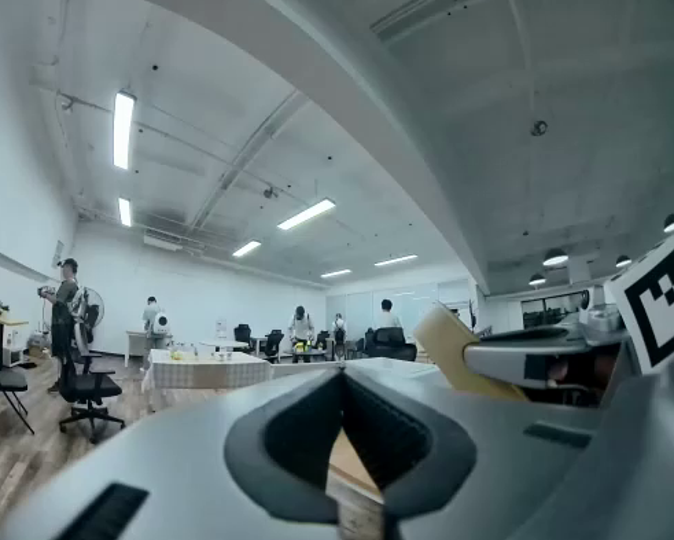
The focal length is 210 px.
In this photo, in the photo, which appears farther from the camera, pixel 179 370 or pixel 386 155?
pixel 179 370

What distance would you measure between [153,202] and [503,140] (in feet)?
19.905

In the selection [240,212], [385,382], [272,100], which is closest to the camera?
[385,382]

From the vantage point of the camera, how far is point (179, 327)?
4158 mm

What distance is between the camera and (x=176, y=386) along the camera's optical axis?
1449 mm

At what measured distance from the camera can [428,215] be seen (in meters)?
1.748

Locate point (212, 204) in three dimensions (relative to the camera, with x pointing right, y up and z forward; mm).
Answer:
(-2488, 1301, 3627)

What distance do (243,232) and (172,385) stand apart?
438.4 centimetres

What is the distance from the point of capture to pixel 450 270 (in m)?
5.285

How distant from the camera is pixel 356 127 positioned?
924mm

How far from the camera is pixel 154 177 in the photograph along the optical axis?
2.629 metres

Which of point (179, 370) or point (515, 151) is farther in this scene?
point (515, 151)

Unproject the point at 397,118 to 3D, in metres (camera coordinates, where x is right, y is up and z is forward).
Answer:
(0.353, 0.882, 1.011)

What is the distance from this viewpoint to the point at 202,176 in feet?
9.415

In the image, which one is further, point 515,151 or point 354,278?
point 354,278

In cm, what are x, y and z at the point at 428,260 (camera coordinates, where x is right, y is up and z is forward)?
(267.6, 27.1, 569.3)

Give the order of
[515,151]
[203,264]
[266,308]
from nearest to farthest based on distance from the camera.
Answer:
[515,151] → [203,264] → [266,308]

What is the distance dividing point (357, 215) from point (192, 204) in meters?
3.493

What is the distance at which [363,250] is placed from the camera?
6.523 metres

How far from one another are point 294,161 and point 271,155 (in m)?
0.368

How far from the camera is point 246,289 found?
18.556 ft

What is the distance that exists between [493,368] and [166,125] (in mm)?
3351

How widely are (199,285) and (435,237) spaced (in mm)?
6422
